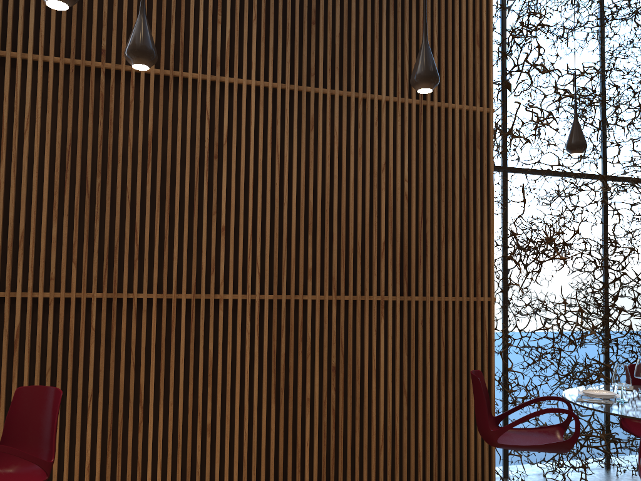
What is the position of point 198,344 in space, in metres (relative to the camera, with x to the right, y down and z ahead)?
(-1.05, 0.76, 4.76)

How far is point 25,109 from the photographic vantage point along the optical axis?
4443 mm

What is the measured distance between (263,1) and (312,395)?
3.60m

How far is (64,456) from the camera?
438 centimetres

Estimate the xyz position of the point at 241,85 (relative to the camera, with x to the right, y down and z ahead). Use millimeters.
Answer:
(-707, -1529, 4997)

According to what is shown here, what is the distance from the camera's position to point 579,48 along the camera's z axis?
6574 mm

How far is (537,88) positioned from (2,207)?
551 centimetres

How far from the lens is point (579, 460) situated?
19.4ft

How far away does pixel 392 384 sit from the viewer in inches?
206

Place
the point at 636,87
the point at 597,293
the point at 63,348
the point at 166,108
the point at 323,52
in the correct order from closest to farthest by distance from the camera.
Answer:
the point at 63,348, the point at 166,108, the point at 323,52, the point at 597,293, the point at 636,87

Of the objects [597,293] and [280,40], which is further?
[597,293]

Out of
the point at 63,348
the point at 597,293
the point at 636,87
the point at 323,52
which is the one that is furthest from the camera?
the point at 636,87

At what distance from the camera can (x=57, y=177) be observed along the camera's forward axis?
4.48 meters

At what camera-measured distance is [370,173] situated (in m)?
5.29

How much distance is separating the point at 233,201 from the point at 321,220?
83 cm

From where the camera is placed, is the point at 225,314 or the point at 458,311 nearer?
the point at 225,314

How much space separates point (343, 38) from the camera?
5.25 m

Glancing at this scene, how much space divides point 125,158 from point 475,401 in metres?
3.67

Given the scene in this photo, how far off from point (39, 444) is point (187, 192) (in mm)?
2219

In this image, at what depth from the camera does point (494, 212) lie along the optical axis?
6127 millimetres

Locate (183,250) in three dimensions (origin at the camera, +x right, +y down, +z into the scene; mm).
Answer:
(-1181, -45, 4770)

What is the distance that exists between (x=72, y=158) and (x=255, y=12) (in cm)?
205

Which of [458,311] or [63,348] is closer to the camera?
[63,348]
